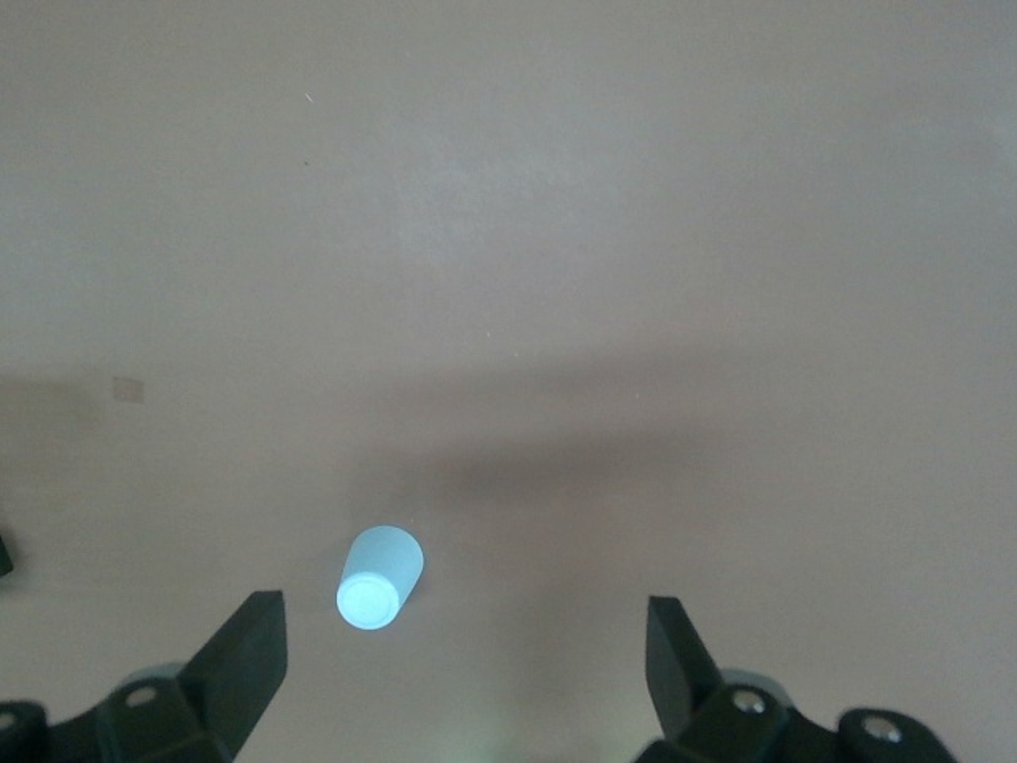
For my lab report, what is the width of the mint cup at pixel column 383, row 568? (Unit: millimetres) -> 65
How long is the mint cup at pixel column 383, row 568 physically? (Unit: millimetres) -> 101
How far from the camera would you say the mint cup at pixel column 383, row 568 is? (Unit: millimetres) -> 556
